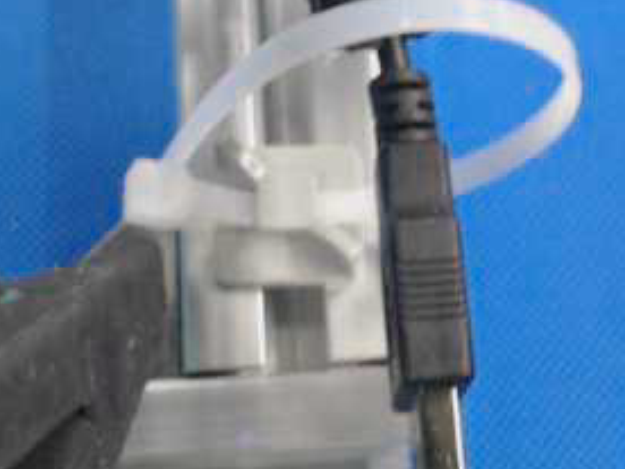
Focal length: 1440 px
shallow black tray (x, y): not in the image
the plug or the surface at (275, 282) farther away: surface at (275, 282)
